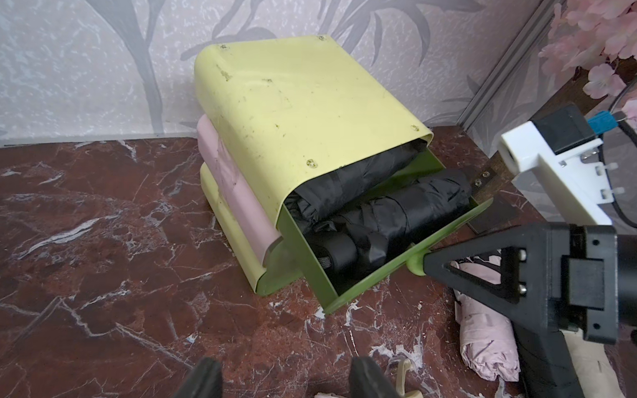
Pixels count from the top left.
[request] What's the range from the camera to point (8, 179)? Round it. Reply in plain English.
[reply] Point (8, 179) is at a depth of 15 in.
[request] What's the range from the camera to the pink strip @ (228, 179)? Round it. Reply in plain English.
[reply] The pink strip @ (228, 179) is at a depth of 12 in.
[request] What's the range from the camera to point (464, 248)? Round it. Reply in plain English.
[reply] Point (464, 248) is at a depth of 9 in.
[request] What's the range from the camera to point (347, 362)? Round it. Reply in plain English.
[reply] Point (347, 362) is at a depth of 14 in.
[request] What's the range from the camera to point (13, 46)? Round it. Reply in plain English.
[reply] Point (13, 46) is at a depth of 14 in.
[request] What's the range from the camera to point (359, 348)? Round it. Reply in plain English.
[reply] Point (359, 348) is at a depth of 15 in.
